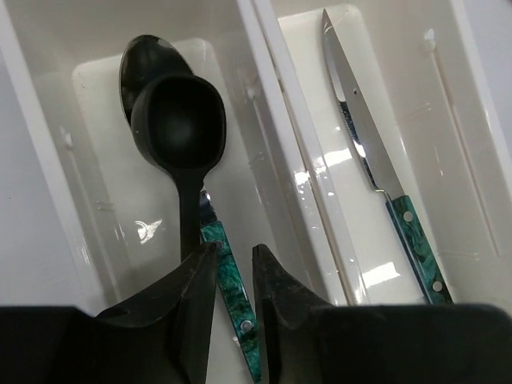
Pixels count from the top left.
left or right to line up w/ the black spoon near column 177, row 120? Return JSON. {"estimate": "left"}
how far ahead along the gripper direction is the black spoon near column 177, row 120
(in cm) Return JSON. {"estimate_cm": 4.5}
